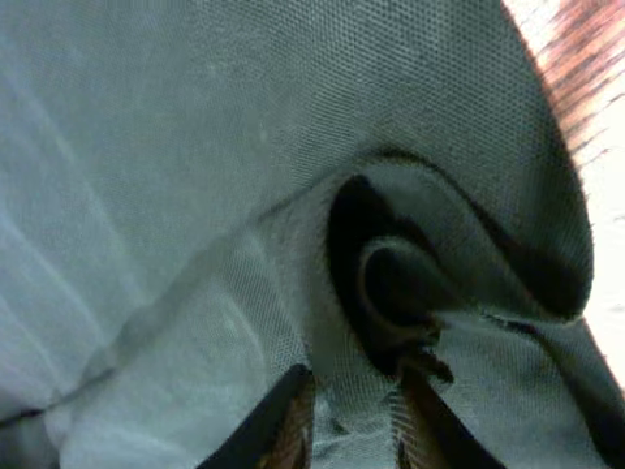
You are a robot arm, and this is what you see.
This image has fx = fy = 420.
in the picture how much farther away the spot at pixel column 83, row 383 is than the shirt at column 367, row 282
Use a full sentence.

How much farther the spot at pixel column 83, row 383 is than the shirt at column 367, row 282 from the camera: 12.7 centimeters.

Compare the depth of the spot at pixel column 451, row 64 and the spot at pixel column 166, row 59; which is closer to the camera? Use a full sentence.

Of the spot at pixel column 166, row 59 and the spot at pixel column 451, row 64, the one nearer the lens is the spot at pixel column 451, row 64.

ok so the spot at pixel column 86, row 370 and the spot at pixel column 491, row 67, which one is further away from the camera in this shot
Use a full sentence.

Ranking the spot at pixel column 86, row 370 and the spot at pixel column 491, row 67 by depth, the farther comes out as the spot at pixel column 86, row 370.

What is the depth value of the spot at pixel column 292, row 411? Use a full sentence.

The camera is separated from the spot at pixel column 292, row 411 by 7.4 centimeters.

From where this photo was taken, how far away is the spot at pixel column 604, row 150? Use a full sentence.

The spot at pixel column 604, row 150 has a depth from the camera of 7.1 centimeters.

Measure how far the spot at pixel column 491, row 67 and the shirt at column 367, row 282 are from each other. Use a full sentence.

Between the spot at pixel column 491, row 67 and the shirt at column 367, row 282, the distance is 5.2 centimeters.

